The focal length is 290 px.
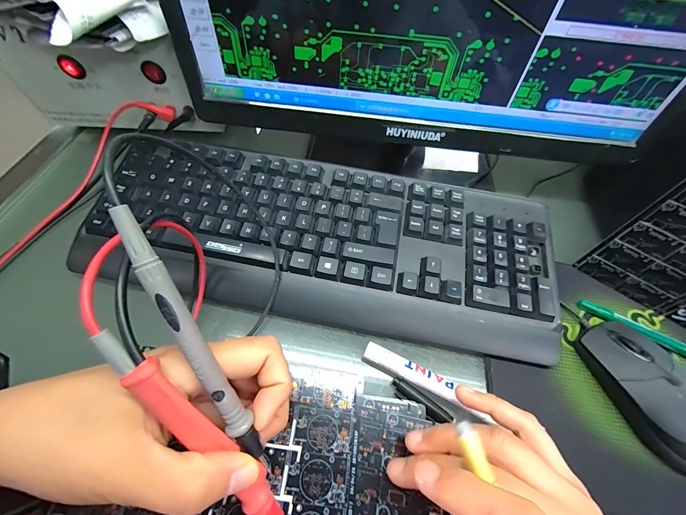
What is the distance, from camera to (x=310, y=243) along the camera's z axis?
0.263 m

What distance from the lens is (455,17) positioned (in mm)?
217

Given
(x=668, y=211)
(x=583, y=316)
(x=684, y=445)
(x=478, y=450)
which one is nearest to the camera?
(x=478, y=450)

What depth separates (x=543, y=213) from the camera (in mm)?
287

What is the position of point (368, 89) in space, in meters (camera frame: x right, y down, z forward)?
(0.023, -0.151, 0.261)

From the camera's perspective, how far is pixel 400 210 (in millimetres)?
281

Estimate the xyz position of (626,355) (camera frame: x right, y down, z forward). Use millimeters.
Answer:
(228, 78, 233)

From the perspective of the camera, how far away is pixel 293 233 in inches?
10.52

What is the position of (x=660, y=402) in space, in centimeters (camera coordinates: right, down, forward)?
(23.3, 10.6, 21.3)

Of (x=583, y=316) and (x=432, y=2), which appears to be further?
(x=583, y=316)

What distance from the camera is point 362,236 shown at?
0.875 feet

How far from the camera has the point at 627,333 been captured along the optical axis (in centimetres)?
24.9

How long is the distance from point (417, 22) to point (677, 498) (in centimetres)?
40.0

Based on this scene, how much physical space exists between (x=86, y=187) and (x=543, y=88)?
443 millimetres

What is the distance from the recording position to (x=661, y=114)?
0.252 m

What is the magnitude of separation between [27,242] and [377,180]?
33.5 centimetres

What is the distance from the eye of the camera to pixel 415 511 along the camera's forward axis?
0.167 metres

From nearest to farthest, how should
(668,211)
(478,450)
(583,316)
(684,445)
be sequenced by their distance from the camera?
(478,450)
(684,445)
(668,211)
(583,316)

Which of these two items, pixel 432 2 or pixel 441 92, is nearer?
pixel 432 2

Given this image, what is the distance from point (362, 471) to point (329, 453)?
0.022 m

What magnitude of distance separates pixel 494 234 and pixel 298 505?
0.257 meters

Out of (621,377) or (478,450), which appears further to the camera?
(621,377)

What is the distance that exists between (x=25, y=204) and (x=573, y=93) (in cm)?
53.9
